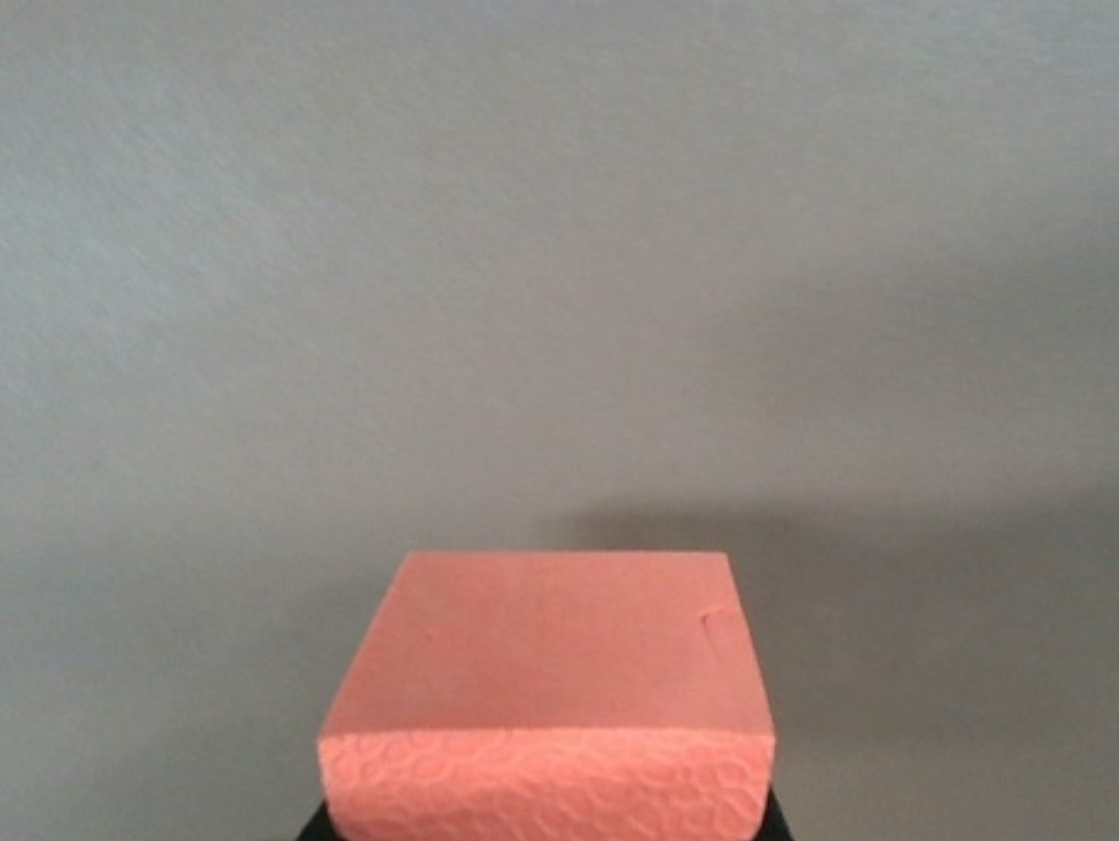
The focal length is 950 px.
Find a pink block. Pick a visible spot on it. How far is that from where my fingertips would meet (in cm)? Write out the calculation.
Where the fingertips would meet: pixel (559, 828), depth ≈ 16.4 cm
Pink block: pixel (548, 739), depth ≈ 12.5 cm
Ahead = object depth - fingertip depth = 12.5 - 16.4 = -3.9 cm
Right of the fingertips ≈ 0.1 cm
Down from the fingertips ≈ -2.7 cm
Total distance = √(ahead² + right² + down²) = √((-3.9)² + 0.1² + (-2.7)²) = 4.7 cm
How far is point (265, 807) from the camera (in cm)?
24.2
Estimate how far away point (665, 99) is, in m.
0.202
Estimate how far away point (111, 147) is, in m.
0.206
